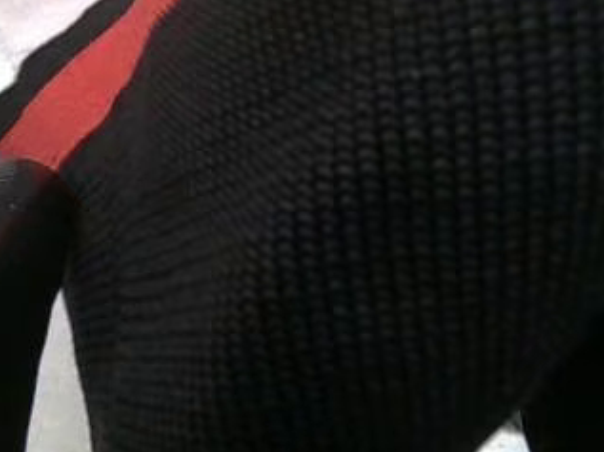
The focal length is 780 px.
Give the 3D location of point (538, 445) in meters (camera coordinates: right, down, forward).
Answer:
(0.024, 0.023, 0.086)

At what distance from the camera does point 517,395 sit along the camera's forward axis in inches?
2.41

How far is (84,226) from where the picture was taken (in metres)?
0.089

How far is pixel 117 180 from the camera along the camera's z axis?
81 mm

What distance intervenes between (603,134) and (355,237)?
18 mm

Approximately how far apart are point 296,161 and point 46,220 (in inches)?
1.72

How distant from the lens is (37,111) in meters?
0.120

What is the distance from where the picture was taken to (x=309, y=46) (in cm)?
5.9

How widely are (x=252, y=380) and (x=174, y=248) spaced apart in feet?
0.046

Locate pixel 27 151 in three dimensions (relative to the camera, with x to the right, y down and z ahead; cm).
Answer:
(-4.3, -1.2, 11.7)

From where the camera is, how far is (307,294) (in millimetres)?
57

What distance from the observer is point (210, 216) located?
0.062 metres

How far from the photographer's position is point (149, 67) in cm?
7.4

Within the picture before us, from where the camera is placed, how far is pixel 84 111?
10.7 centimetres

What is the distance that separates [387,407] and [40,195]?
0.053 meters

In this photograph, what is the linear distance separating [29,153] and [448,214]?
0.264ft

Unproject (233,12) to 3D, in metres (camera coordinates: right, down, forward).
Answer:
(-0.006, -0.018, 0.063)

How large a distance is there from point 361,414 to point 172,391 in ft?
0.050
